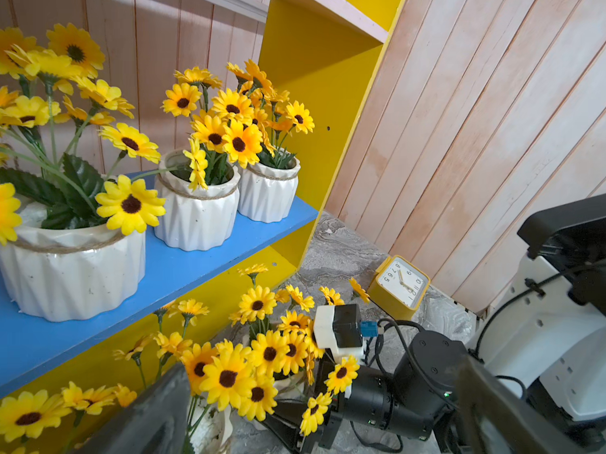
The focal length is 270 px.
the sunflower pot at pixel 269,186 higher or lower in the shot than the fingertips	higher
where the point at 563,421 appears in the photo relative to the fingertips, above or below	below
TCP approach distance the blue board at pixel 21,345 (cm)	6.9
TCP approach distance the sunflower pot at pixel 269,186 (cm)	27.6
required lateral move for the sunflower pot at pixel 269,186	left
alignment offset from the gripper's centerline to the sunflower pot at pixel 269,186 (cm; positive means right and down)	[-7.1, 3.9]
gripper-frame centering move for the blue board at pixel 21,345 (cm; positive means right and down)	[-21.1, 7.2]
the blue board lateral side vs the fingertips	left
